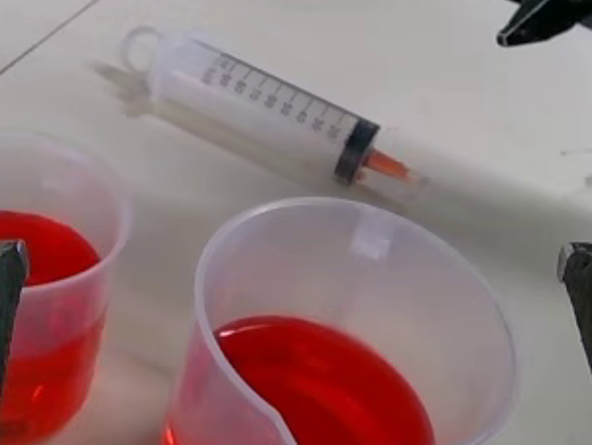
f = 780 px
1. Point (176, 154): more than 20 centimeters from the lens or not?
Yes.
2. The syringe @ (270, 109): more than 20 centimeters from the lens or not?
Yes.
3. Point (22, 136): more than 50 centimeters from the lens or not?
No.
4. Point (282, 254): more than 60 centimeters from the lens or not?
No.
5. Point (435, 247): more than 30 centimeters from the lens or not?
No.
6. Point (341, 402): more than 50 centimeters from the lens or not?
No.
